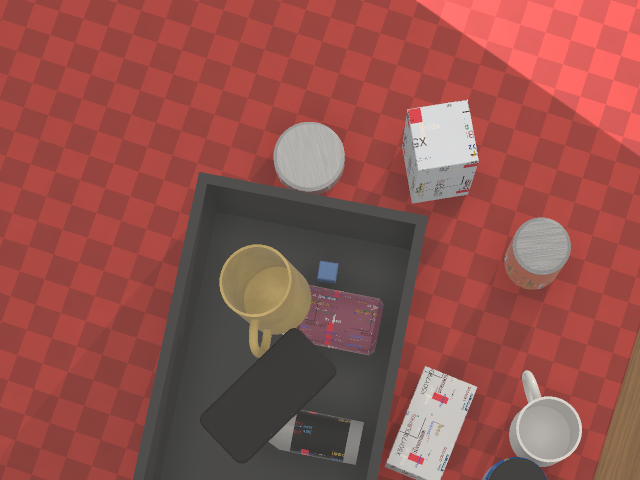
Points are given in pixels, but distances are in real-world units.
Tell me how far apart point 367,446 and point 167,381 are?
27.1 cm

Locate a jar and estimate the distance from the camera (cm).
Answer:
(342,320), 220.5 cm

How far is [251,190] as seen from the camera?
2131 mm

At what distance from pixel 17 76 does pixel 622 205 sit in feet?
2.457

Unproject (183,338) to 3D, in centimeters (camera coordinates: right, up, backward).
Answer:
(-15.7, -11.3, -220.2)

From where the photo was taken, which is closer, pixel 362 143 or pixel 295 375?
pixel 295 375

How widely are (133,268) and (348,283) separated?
25.8cm

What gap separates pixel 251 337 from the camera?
83.44 inches

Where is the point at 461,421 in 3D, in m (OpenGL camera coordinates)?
(0.161, -0.206, -2.178)

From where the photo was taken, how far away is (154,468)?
216.3cm

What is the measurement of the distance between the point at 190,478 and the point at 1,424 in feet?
0.765

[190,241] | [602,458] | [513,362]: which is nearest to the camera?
[190,241]

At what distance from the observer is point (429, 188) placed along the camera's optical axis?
2.224 meters

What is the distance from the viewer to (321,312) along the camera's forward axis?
2207mm

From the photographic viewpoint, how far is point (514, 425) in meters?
2.187

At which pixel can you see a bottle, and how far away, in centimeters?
[321, 437], 219.9 centimeters

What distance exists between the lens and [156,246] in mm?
2294

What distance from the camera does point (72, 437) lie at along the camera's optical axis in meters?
2.256
